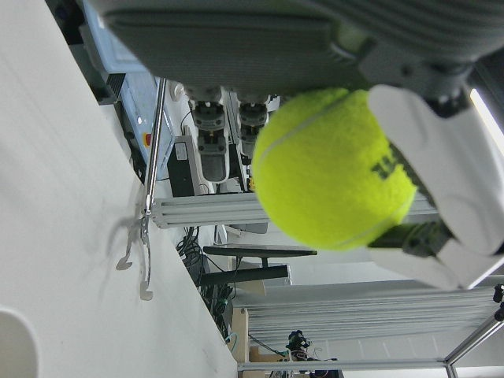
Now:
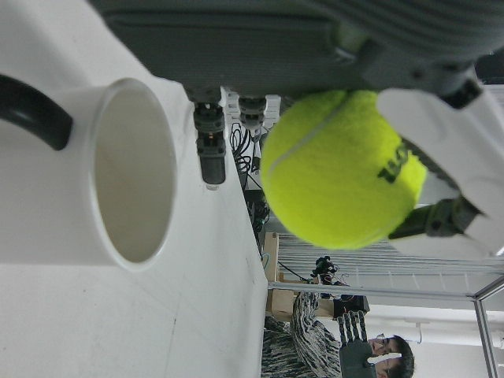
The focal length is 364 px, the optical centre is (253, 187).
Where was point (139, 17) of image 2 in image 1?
on the gripper
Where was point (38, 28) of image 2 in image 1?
out of view
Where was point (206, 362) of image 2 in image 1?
out of view
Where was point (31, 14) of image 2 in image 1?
out of view
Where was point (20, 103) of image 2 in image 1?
out of view
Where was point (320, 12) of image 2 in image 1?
on the gripper
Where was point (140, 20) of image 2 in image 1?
on the gripper
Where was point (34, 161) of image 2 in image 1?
out of view
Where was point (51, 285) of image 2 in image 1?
out of view
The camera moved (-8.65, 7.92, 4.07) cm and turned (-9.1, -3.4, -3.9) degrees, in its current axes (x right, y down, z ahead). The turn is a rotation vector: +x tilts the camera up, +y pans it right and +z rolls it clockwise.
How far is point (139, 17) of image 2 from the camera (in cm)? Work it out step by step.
Match in image 1: it moves with the camera, so can't triangulate
Depth ≈ 8.4 cm
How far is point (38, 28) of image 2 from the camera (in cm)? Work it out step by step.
Match in image 1: out of view, so can't triangulate
Depth ≈ 23.5 cm
